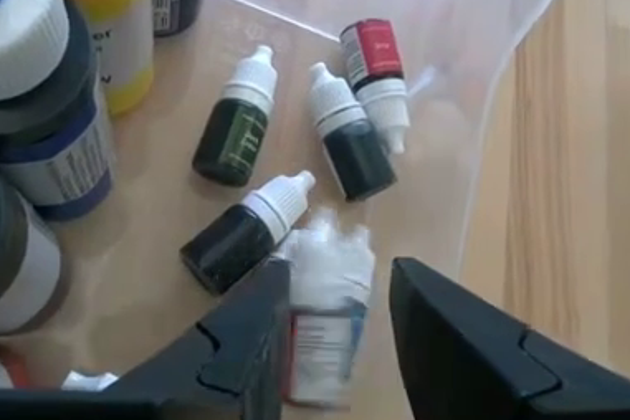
the dark bottle located at (354,147) width estimate (mm): 17
the dark bottle located at (354,147) ↔ the white pointed cap located at (276,200) distance (mm): 32
